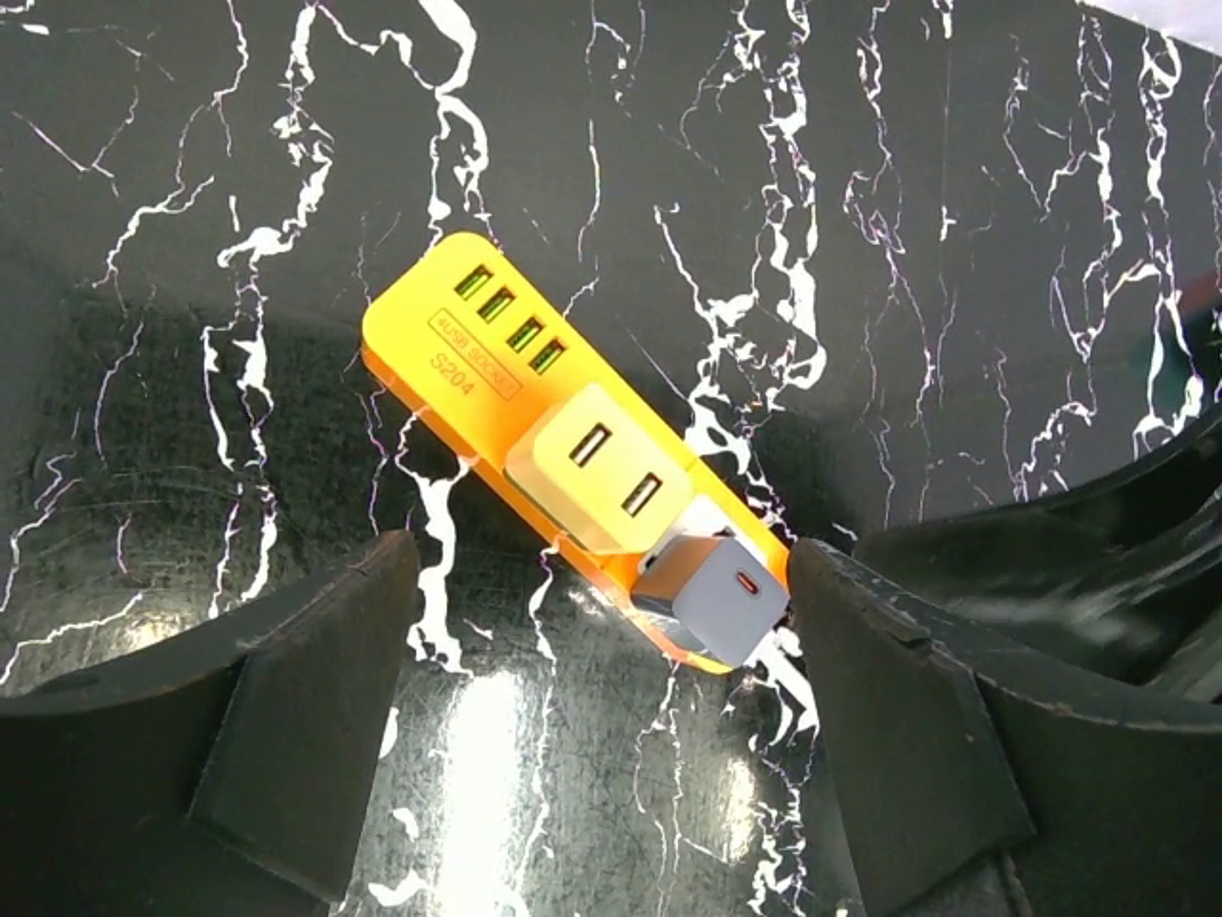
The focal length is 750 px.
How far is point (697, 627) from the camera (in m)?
0.199
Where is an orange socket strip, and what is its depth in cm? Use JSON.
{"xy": [464, 339], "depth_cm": 22.1}
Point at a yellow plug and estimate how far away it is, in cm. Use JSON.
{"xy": [587, 463], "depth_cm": 18.3}
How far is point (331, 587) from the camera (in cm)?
10.9
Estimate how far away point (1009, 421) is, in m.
0.321
